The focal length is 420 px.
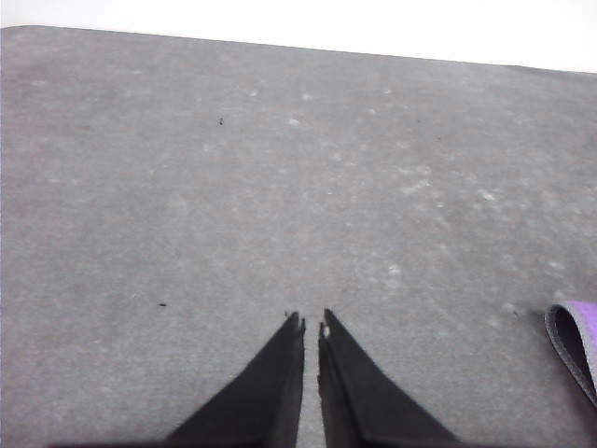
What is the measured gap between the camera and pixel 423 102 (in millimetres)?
561

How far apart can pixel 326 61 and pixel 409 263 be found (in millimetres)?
451

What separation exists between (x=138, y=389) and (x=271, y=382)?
15.7 centimetres

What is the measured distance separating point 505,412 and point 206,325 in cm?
16.8

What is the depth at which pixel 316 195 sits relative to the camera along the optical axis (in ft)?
1.197

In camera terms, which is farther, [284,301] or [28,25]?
[28,25]

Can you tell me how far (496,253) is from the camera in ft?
1.070

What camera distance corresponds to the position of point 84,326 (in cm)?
23.8

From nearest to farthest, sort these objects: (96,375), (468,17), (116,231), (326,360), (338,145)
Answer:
(326,360) < (96,375) < (116,231) < (338,145) < (468,17)

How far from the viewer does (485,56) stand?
2.369 feet

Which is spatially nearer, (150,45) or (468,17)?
(150,45)

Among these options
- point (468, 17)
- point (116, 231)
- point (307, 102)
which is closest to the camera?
point (116, 231)

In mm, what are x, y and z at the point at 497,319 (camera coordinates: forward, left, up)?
(273, -120, -62)

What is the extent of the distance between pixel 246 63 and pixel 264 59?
0.118ft

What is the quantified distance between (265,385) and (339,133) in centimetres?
40.4

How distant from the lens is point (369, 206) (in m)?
0.360

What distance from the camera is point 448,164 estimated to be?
0.431 m

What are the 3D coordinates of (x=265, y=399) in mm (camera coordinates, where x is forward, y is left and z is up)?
(80, 8, -33)

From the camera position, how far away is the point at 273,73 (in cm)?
59.1

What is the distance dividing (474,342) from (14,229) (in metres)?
0.312

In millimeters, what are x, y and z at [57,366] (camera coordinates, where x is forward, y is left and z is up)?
(217, 129, -73)

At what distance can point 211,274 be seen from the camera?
27.8 cm
